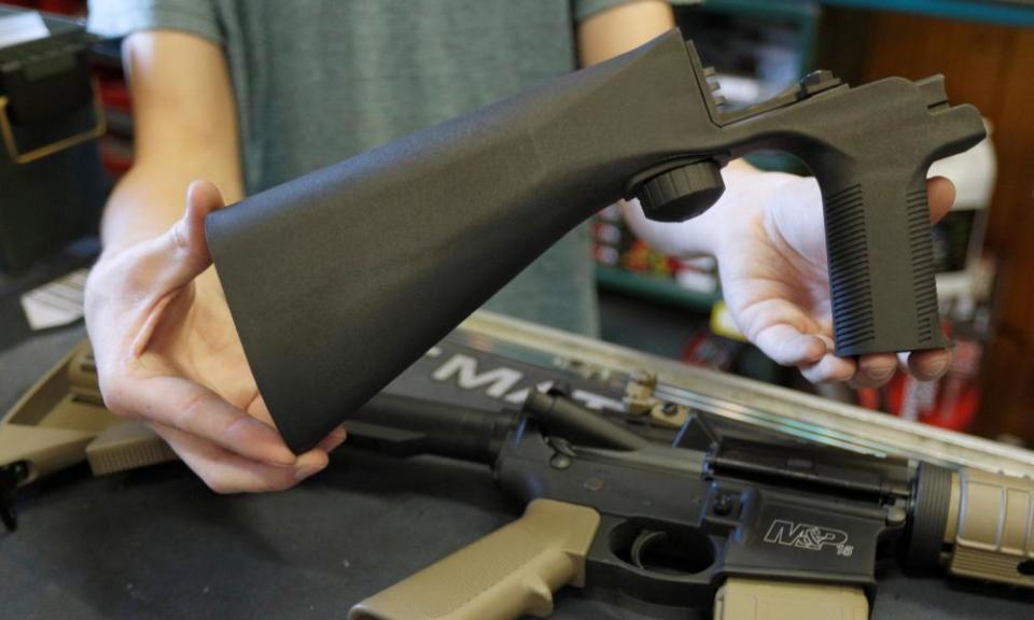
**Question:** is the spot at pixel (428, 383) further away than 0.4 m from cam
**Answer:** yes

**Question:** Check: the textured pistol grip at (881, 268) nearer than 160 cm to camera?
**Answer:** yes

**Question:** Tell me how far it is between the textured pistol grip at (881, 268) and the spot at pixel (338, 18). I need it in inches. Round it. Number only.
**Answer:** 17

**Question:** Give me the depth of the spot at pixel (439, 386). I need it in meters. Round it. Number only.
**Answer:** 0.91

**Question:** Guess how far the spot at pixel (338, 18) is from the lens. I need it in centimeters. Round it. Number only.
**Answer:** 97

